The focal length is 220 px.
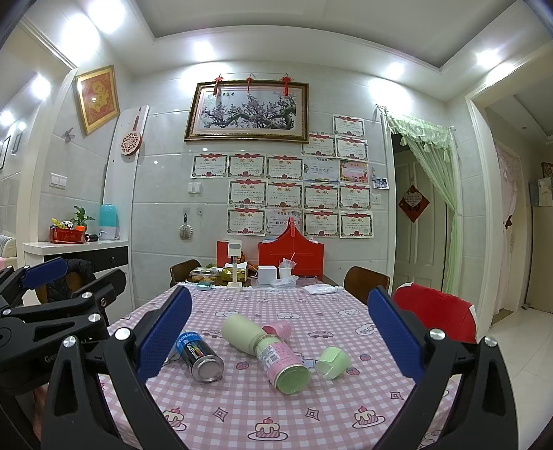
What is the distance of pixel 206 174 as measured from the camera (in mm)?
1568

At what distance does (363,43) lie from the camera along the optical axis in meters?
1.273

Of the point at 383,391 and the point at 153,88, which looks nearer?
the point at 383,391

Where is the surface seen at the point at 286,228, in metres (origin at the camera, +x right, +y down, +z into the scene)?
(0.069, 0.021, 1.581)

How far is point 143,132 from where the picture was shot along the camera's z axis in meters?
1.555

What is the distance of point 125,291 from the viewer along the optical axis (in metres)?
1.415

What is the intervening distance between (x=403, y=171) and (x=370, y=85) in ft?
3.646

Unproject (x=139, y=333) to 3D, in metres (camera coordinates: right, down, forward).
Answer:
(-0.054, 0.043, 0.068)

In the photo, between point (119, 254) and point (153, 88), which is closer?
point (119, 254)

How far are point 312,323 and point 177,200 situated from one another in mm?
1345

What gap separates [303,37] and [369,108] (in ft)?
2.796

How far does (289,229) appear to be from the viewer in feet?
4.525

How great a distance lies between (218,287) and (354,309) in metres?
0.629

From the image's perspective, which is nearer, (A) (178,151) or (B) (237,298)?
(B) (237,298)

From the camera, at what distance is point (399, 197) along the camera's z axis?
7.657ft

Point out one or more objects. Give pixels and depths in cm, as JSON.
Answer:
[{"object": "can", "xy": [200, 356], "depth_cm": 32.4}, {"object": "small green cup", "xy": [331, 361], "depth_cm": 34.0}]

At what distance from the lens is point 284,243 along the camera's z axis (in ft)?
4.487

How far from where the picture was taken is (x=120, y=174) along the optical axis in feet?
4.937
